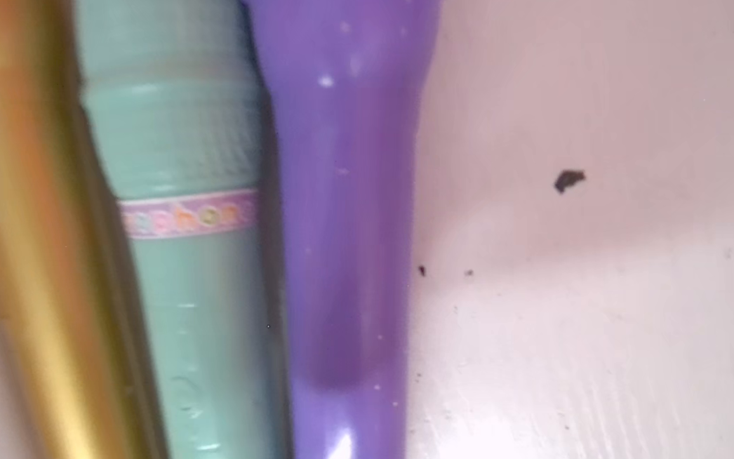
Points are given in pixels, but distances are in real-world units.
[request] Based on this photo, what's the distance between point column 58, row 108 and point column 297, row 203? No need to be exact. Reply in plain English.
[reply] Roughly 0.07 m in a straight line.
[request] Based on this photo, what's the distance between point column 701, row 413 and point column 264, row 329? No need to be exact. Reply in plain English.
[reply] Roughly 0.13 m in a straight line.
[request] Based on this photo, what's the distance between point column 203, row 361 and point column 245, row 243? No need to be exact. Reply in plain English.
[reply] Roughly 0.03 m in a straight line.
